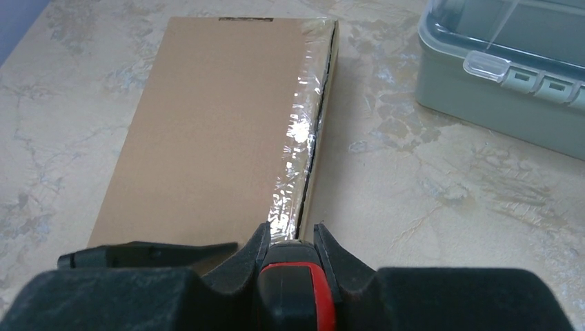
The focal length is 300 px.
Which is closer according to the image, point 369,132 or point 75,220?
point 369,132

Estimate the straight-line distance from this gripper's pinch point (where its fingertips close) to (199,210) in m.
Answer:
0.13

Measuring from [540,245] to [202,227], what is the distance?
0.29 meters

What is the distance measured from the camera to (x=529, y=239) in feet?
0.85

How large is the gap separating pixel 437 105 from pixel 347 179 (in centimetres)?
11.2

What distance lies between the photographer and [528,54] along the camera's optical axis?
18.6 centimetres

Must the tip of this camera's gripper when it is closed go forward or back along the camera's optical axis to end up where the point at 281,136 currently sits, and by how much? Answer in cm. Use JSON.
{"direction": "forward", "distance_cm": 10.9}

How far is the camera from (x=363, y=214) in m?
0.29

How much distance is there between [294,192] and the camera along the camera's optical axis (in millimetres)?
242

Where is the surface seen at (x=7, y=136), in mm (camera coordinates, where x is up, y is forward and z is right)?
(45, 397, -390)

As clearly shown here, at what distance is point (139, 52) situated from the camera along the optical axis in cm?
40.2

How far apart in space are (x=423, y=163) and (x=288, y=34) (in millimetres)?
182

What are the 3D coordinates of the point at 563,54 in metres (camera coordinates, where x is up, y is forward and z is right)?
(0.070, 0.178, 0.160)

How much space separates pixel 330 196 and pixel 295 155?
7.1cm

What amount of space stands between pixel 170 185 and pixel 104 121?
7.54 inches

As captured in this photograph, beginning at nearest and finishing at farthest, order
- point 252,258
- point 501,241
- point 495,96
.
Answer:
point 252,258 < point 495,96 < point 501,241

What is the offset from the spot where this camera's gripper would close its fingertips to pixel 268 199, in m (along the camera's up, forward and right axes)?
(0.002, 0.095, -0.022)

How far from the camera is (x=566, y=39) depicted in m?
0.17

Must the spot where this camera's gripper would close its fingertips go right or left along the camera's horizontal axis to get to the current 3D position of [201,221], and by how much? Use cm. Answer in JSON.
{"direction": "left", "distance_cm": 7.8}

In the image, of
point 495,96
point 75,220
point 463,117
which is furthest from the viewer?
point 75,220

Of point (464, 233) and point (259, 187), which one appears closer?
point (259, 187)

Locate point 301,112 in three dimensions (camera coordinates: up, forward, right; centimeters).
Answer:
(5.0, 26.1, 0.3)

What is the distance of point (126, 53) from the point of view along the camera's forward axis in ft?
1.33

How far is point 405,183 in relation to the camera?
29.1 cm

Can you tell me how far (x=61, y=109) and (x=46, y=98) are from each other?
0.04 m

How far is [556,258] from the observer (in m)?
0.25

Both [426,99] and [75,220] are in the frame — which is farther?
[75,220]
